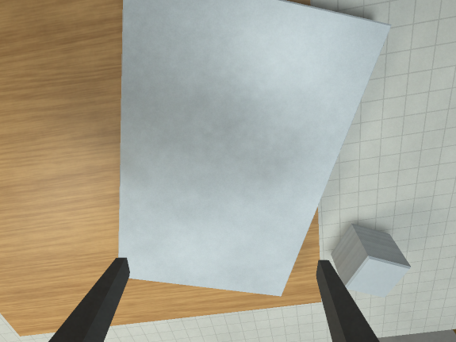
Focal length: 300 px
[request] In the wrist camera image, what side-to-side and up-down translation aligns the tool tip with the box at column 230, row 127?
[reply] right by 0.2 centimetres, up by 5.2 centimetres
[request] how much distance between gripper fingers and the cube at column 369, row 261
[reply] around 13.5 centimetres
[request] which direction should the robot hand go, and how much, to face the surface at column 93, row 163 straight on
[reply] left by 10.5 centimetres, up by 1.3 centimetres
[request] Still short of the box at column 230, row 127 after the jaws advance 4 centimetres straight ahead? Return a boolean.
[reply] true
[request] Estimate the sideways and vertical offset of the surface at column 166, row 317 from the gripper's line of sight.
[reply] left by 7.0 centimetres, down by 18.0 centimetres
